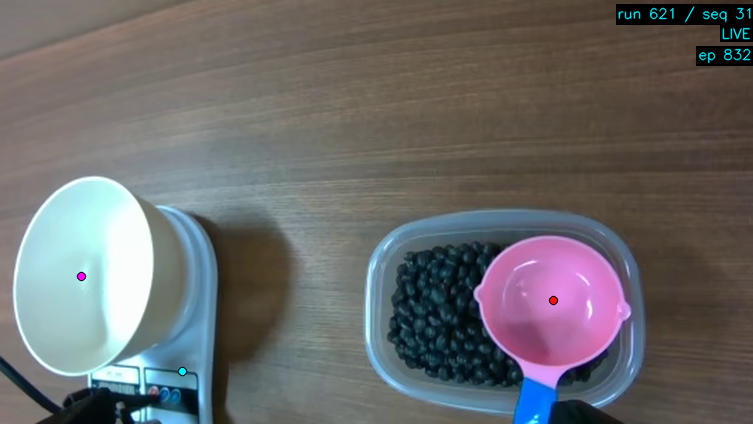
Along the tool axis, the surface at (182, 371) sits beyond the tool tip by 26.7 centimeters.
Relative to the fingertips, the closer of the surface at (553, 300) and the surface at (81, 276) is the surface at (553, 300).
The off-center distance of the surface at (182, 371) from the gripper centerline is 14.5 centimeters to the left.
